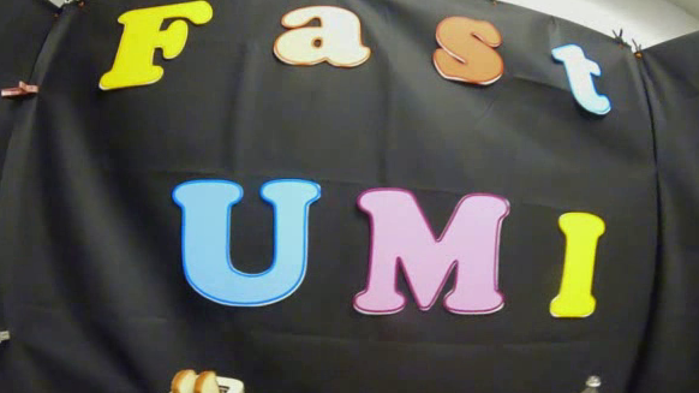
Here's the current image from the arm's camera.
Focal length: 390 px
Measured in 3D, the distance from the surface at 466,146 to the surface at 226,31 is 0.689 m.
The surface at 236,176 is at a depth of 0.837 m.
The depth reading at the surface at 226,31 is 0.908 m.
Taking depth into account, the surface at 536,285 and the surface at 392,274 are 0.356 m apart.
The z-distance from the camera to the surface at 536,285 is 0.813 m.
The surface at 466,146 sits 0.859 m from the camera.
